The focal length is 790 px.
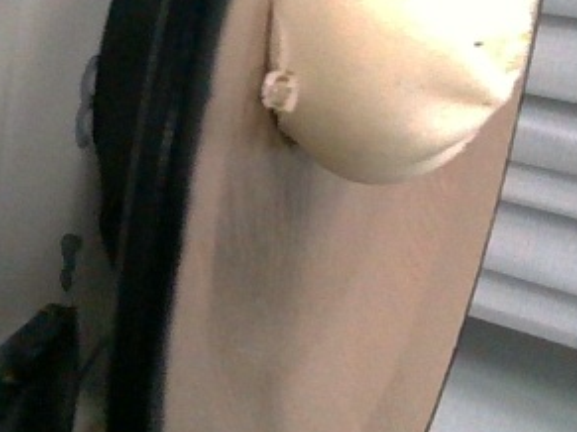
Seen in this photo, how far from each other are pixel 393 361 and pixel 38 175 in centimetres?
14.1

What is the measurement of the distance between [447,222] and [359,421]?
2.77 inches

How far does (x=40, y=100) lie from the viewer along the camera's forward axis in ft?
0.37

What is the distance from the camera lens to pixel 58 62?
113 mm

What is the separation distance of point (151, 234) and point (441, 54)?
67 millimetres

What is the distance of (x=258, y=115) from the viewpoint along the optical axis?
0.420 ft

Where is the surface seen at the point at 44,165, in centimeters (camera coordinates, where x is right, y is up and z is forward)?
(-3.7, 0.8, 11.7)

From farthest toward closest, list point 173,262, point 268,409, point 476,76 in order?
1. point 268,409
2. point 476,76
3. point 173,262

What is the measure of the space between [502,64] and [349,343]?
108 mm

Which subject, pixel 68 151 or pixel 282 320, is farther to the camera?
pixel 282 320

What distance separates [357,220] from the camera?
200 millimetres

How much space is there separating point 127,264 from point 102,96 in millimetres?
66

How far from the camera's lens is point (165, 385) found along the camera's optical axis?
0.07 metres

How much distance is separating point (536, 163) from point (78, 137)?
0.942 ft

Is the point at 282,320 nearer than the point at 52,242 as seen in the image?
No

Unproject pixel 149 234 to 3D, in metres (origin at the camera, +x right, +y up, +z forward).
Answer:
(-0.011, -0.001, 0.060)

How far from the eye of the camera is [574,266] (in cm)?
36.6

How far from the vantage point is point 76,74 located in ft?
0.39

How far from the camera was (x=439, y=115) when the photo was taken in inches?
4.69

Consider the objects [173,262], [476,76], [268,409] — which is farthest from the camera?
[268,409]

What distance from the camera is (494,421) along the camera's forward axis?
407 millimetres

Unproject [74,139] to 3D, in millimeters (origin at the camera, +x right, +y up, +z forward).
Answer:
(-34, 12, 122)

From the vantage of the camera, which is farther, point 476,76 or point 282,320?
point 282,320
